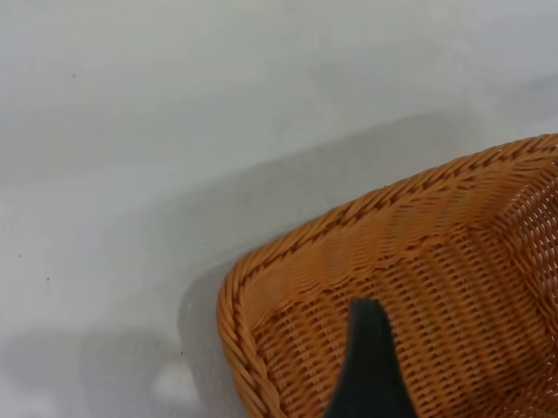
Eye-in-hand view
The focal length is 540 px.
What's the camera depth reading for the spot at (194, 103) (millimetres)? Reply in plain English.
Somewhere near 405 millimetres.

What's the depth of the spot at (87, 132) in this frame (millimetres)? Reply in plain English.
Its depth is about 374 millimetres.

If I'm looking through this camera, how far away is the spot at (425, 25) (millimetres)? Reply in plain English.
Estimated at 496 millimetres.

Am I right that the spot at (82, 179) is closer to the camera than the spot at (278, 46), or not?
Yep.

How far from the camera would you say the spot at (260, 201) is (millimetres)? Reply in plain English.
Around 398 millimetres.

